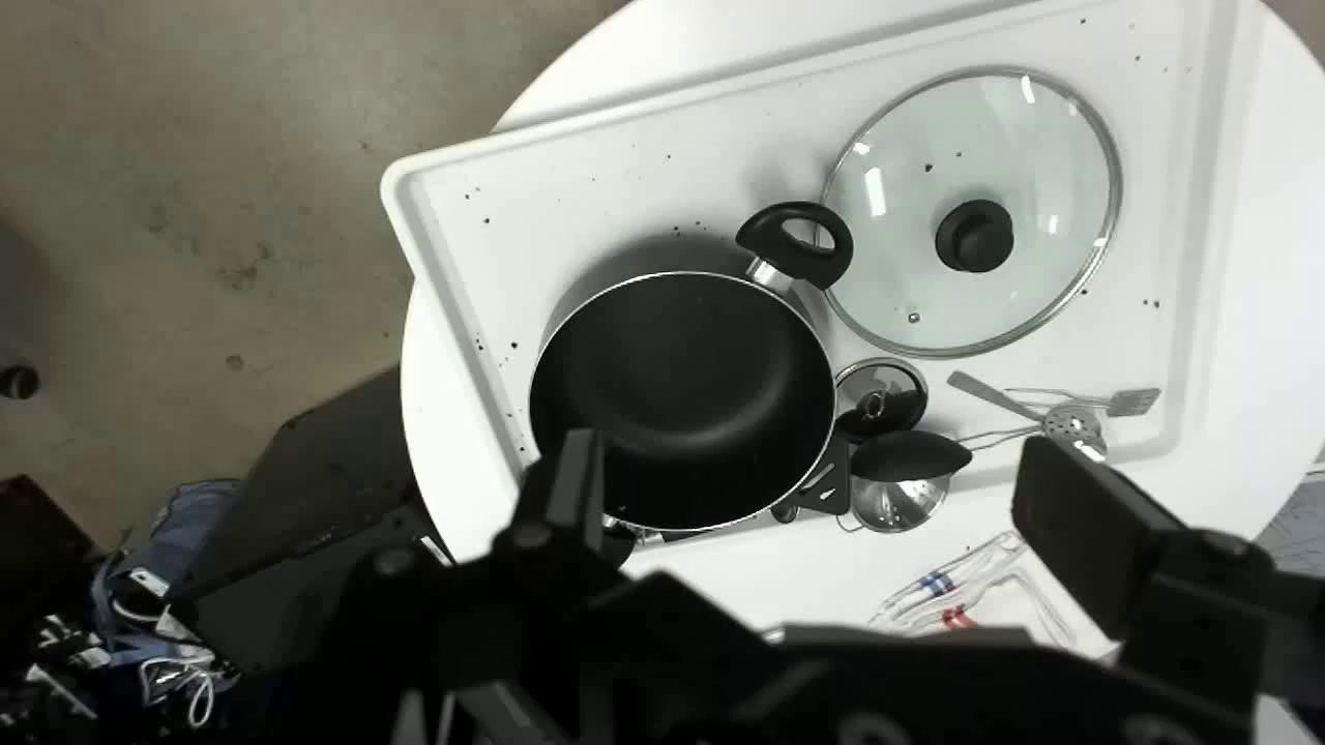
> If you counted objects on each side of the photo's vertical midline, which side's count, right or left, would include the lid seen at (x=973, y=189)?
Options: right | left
right
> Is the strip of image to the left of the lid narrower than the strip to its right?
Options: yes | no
no
